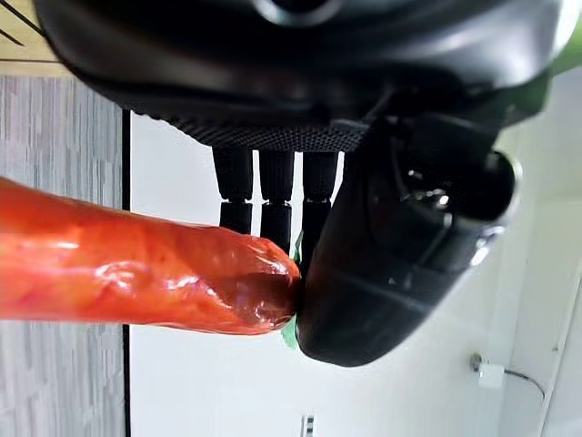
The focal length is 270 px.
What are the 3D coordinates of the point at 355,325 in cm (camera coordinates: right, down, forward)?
(1.3, 2.5, 7.3)

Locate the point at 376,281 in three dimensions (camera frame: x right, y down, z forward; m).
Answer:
(0.016, 0.012, 0.062)

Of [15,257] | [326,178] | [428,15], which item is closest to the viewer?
[428,15]

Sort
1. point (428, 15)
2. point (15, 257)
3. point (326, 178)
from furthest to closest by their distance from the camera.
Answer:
point (326, 178), point (15, 257), point (428, 15)

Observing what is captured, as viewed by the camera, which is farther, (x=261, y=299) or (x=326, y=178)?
(x=326, y=178)

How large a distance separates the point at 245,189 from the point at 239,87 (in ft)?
0.33

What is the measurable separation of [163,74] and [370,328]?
7.0 centimetres

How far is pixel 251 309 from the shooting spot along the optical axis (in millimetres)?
78

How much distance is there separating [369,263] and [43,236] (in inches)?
3.07

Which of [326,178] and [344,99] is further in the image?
[326,178]

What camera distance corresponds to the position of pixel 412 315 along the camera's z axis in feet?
0.22

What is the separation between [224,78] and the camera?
0.05 meters

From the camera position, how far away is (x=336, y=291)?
7.0cm

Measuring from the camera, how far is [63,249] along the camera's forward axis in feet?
0.23

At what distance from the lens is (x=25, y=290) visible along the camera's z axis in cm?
6.1

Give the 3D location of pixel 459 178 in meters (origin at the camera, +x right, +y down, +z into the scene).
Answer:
(0.030, -0.010, 0.054)

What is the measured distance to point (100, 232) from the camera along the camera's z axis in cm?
7.7

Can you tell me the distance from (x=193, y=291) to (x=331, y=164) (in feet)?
0.31

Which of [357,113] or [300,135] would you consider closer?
[357,113]

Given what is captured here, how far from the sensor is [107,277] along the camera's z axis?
0.07 meters

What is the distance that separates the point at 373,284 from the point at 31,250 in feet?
0.26

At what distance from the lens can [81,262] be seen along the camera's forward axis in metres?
0.07

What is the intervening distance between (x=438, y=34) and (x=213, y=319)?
0.252ft
